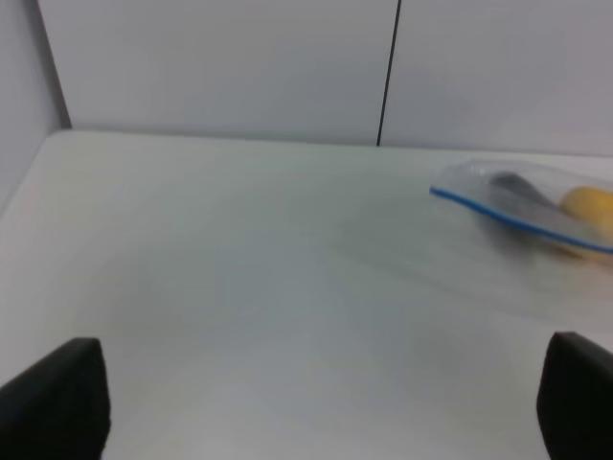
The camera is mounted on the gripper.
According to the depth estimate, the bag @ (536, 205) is 64.2 cm from the camera.
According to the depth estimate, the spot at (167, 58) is 66.3 cm from the camera.
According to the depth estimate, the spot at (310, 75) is 67.8 cm from the camera.
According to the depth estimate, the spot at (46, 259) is 55.3 cm from the camera.
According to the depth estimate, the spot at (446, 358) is 49.9 cm from the camera.
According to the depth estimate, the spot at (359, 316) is 53.2 cm from the camera.
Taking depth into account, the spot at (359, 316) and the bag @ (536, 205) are 25.4 cm apart.
